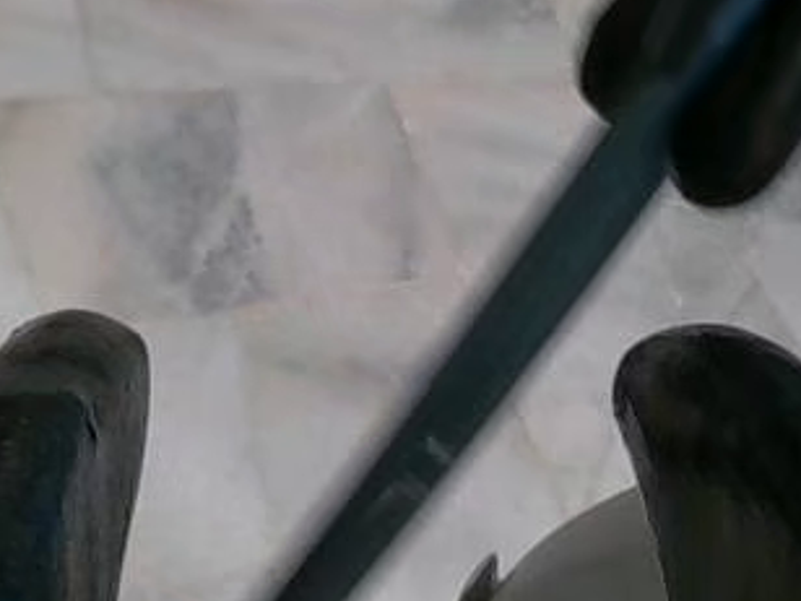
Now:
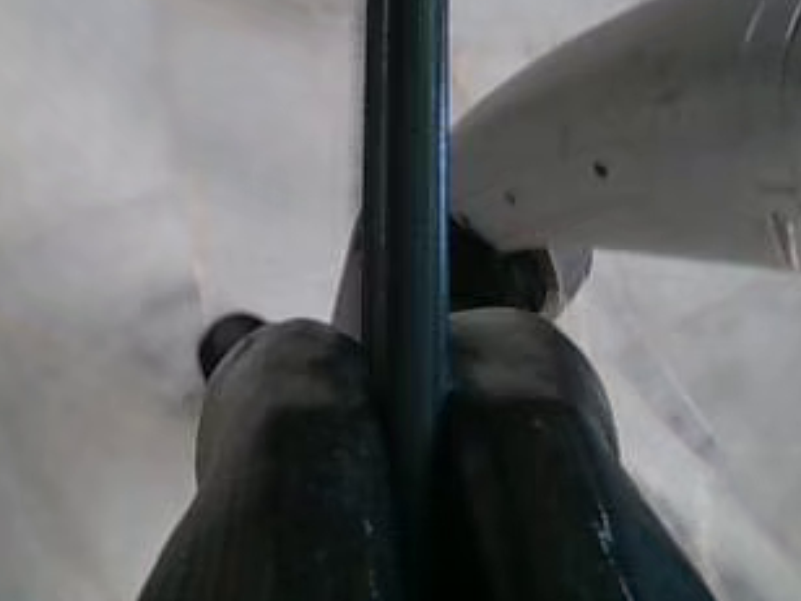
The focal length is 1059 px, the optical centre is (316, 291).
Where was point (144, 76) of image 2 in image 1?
[238, 453]
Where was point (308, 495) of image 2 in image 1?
on the gripper
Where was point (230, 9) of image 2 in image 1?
[315, 384]
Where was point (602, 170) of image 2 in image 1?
out of view
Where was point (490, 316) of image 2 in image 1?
on the gripper
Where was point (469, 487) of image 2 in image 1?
on the gripper
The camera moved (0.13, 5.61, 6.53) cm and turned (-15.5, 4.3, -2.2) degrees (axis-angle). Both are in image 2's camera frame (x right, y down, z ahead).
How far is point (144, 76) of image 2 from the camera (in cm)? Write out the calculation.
Same point in image 1: (238, 453)
Lens distortion: small
Without the rotation = (238, 453) rotated by (15.5, -4.3, 2.2) degrees = (157, 160)
Disparity in y = 160 − 76 = 84 px
Pixels from centre = 160 − 291 = -131 px
Depth = (focal length × move down − pixels from centre × move ahead) ÷ disparity = (1059 × 5.61 − (-131) × 6.53) ÷ 84 = (5940.99 − (-855.43)) ÷ 84 = 6796.42 ÷ 84 = 80.9 cm
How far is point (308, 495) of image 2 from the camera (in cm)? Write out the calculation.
Same point in image 1: it moves with the camera, so can't triangulate
Estimated depth ≈ 6.4 cm
